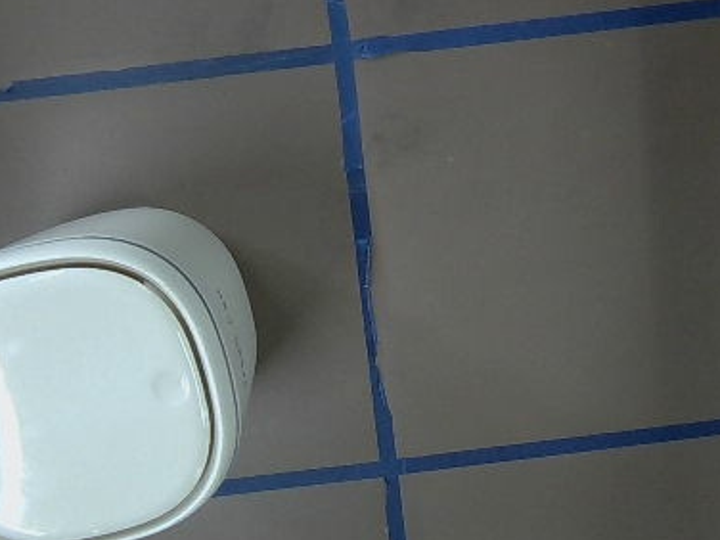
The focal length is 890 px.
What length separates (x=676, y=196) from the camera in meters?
0.49

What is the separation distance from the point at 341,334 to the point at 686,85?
23.5cm

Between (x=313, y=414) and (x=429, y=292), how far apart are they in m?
0.10

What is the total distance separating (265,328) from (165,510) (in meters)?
0.15

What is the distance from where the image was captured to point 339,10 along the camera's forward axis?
18.26 inches

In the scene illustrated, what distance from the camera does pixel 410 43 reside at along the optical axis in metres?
0.47

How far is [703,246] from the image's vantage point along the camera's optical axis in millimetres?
493

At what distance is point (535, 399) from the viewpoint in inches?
20.25

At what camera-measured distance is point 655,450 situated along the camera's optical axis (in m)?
0.52

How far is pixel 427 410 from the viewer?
516mm

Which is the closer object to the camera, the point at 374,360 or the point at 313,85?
the point at 313,85

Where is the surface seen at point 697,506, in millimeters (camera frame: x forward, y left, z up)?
(530, -205, -144)

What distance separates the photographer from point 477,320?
0.50 metres

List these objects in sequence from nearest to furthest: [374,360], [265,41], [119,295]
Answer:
[119,295] → [265,41] → [374,360]

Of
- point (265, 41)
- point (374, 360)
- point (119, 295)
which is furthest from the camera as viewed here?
point (374, 360)

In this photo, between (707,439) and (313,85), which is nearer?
(313,85)

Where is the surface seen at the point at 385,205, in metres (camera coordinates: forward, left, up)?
(0.488, -0.014, 0.035)

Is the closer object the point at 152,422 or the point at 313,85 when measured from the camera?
the point at 152,422

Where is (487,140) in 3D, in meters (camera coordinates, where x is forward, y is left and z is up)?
(0.480, -0.070, 0.071)

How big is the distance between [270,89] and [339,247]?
9.4 cm

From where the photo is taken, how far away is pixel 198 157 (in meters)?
0.48

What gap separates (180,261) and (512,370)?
0.22 meters

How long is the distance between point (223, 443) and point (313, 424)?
0.15m
